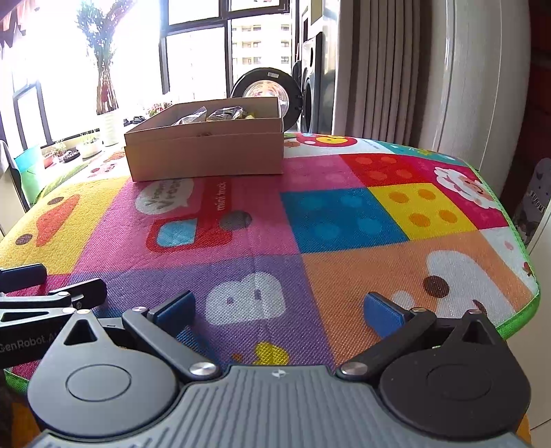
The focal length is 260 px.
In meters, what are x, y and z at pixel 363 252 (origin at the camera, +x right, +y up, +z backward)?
(0.063, -0.011, -0.188)

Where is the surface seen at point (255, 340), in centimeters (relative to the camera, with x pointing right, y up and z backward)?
(-1.4, -5.7, -13.2)

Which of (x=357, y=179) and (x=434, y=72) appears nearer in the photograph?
(x=357, y=179)

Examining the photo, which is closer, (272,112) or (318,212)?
(318,212)

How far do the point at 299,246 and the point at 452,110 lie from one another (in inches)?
21.01

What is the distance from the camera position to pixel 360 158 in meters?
0.326

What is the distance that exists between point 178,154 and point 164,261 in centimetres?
14.8

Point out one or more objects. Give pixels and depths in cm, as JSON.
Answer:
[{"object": "brown cardboard box", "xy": [205, 155], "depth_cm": 26.7}, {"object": "colourful play mat", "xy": [344, 221], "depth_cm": 21.4}]

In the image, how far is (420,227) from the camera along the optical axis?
209mm

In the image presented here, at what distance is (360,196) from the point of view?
0.808 ft

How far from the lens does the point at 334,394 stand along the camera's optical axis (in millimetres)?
49

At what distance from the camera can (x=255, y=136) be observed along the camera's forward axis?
25.3 centimetres

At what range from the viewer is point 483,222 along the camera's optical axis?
0.713 ft

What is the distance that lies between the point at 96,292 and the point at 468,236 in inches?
11.85

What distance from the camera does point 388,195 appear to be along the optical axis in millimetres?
250

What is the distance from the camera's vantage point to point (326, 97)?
77.3 cm

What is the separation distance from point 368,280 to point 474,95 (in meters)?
0.514

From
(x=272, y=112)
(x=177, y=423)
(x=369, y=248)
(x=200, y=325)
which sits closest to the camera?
(x=177, y=423)
